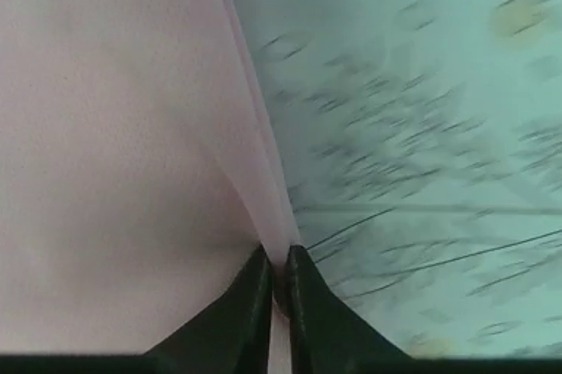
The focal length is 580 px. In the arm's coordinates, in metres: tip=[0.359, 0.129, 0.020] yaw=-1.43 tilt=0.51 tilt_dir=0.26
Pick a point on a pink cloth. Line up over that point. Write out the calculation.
Pink cloth: pixel (51, 176)
Going straight down, the gripper lands at: (281, 247)
Error right in the picture ≈ -0.060 m
Error up in the picture ≈ 0.021 m
Picture right, in the arm's axes = (cos(yaw), sin(yaw)) = (cos(-1.43), sin(-1.43)) = (0.140, -0.990)
Picture up, in the arm's axes = (-sin(yaw), cos(yaw)) = (0.990, 0.140)
Move = error right * picture right + error up * picture up = -0.060 * (0.140, -0.990) + 0.021 * (0.990, 0.140) = (0.012, 0.062) m
Goal = tip + move = (0.359, 0.129) + (0.012, 0.062) = (0.371, 0.191) m
Distance to move = sqrt(0.012^2 + 0.062^2) = 0.063 m
Lined up before the move (within 0.02 m)? 0.063 >= 0.02, so no
